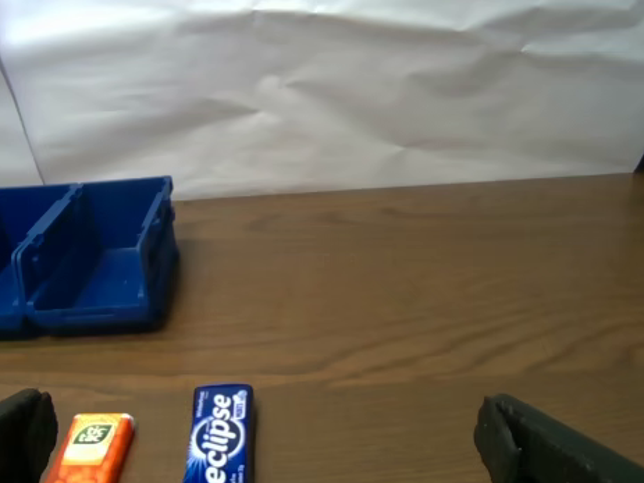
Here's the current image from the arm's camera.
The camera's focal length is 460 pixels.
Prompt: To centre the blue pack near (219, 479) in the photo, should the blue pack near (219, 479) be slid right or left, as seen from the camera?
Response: right

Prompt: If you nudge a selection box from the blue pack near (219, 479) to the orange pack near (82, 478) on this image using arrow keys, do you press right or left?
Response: left

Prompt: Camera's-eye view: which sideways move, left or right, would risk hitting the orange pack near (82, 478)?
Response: left

